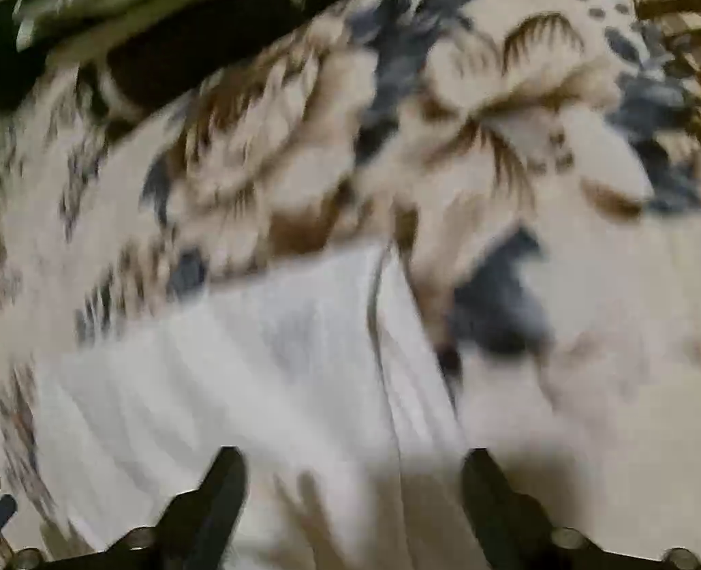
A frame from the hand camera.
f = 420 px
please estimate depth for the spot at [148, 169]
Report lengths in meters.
0.411 meters.
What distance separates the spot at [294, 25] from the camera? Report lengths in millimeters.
349 millimeters.
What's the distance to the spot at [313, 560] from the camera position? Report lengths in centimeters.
23.3 centimeters.
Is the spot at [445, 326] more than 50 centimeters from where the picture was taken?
Nope.
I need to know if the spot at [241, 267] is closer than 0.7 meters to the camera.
Yep.
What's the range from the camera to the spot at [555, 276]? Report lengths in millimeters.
202 millimeters.
